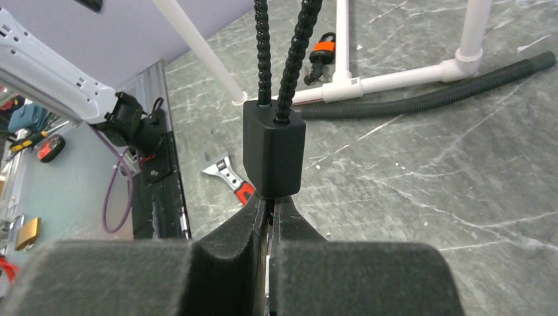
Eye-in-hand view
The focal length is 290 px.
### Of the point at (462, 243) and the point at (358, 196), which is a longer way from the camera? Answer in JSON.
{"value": "point at (358, 196)"}

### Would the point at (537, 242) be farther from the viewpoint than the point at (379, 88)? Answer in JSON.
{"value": false}

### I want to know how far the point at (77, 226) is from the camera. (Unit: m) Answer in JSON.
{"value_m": 0.630}

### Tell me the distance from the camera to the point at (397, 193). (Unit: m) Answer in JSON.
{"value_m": 0.406}

